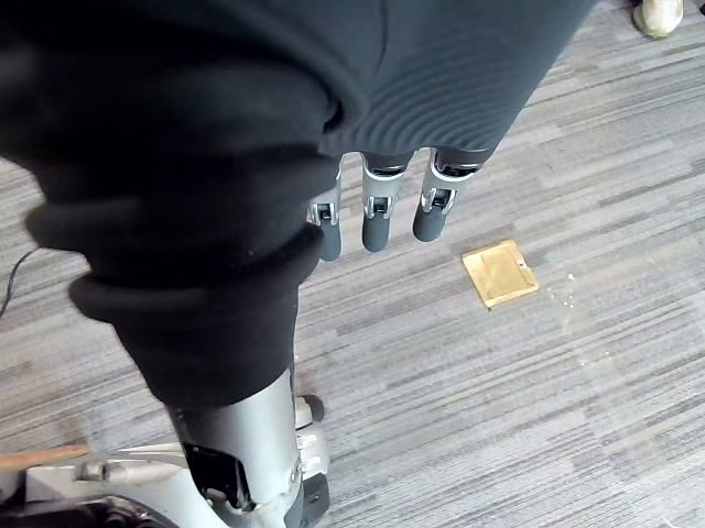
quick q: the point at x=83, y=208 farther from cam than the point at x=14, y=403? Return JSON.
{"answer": false}
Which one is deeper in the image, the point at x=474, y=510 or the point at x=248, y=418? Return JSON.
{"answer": "point at x=474, y=510"}
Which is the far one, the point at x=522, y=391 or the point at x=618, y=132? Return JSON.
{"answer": "point at x=618, y=132"}
